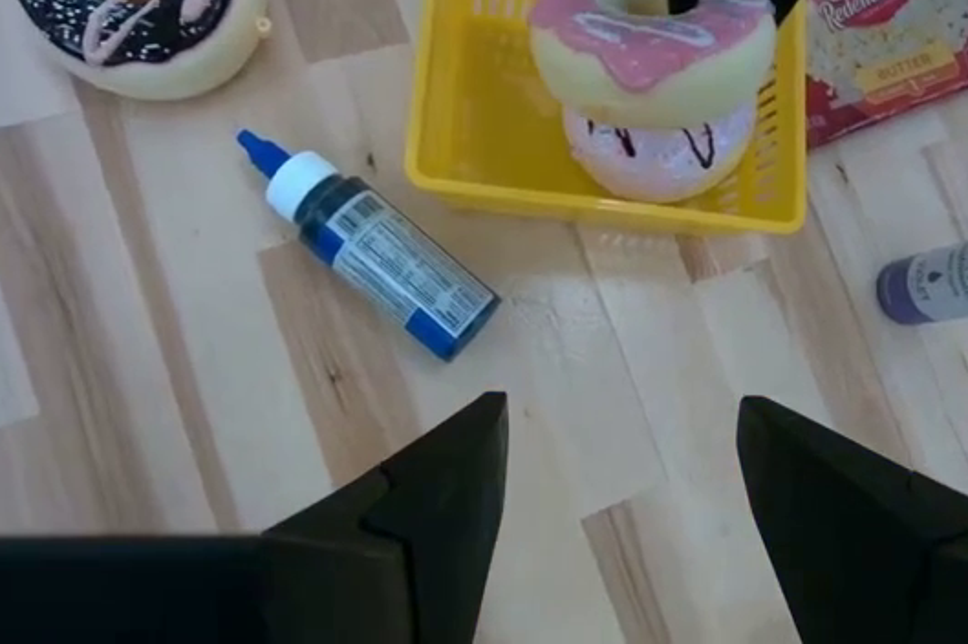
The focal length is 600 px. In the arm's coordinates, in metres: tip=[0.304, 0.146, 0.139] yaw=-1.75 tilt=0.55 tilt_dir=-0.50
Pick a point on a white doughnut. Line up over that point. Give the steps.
White doughnut: pixel (160, 46)
Where the gripper would land: (527, 413)
Error right in the picture ≈ -0.144 m
Error up in the picture ≈ 0.133 m
Picture right, in the arm's axes = (cos(yaw), sin(yaw)) = (cos(-1.75), sin(-1.75)) = (-0.178, -0.984)
Picture up, in the arm's axes = (-sin(yaw), cos(yaw)) = (0.984, -0.178)
Move = error right × picture right + error up × picture up = -0.144 × (-0.178, -0.984) + 0.133 × (0.984, -0.178) = (0.157, 0.118) m
Goal = tip + move = (0.304, 0.146) + (0.157, 0.118) = (0.461, 0.264) m
Length of the move = √(0.157² + 0.118²) = 0.196 m
Lined up before the move (within 0.02 m)? 0.196 ≥ 0.02, so no
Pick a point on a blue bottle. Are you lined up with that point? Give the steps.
Blue bottle: pixel (359, 233)
Where the gripper would land: (527, 413)
Error right in the picture ≈ -0.069 m
Error up in the picture ≈ 0.066 m
Picture right, in the arm's axes = (cos(yaw), sin(yaw)) = (cos(-1.75), sin(-1.75)) = (-0.178, -0.984)
Picture up, in the arm's axes = (-sin(yaw), cos(yaw)) = (0.984, -0.178)
Move = error right × picture right + error up × picture up = -0.069 × (-0.178, -0.984) + 0.066 × (0.984, -0.178) = (0.077, 0.056) m
Goal = tip + move = (0.304, 0.146) + (0.077, 0.056) = (0.381, 0.202) m
Length of the move = √(0.077² + 0.056²) = 0.095 m
Lined up (within 0.02 m)? 0.095 ≥ 0.02, so no
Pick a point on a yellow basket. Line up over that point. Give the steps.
Yellow basket: pixel (489, 158)
Where the gripper would land: (527, 413)
Error right in the picture ≈ -0.020 m
Error up in the picture ≈ 0.113 m
Picture right, in the arm's axes = (cos(yaw), sin(yaw)) = (cos(-1.75), sin(-1.75)) = (-0.178, -0.984)
Picture up, in the arm's axes = (-sin(yaw), cos(yaw)) = (0.984, -0.178)
Move = error right × picture right + error up × picture up = -0.020 × (-0.178, -0.984) + 0.113 × (0.984, -0.178) = (0.115, 0.000) m
Goal = tip + move = (0.304, 0.146) + (0.115, 0.000) = (0.419, 0.146) m
Length of the move = √(0.115² + 0.000²) = 0.115 m
Lined up before the move (within 0.02 m)? 0.115 ≥ 0.02, so no
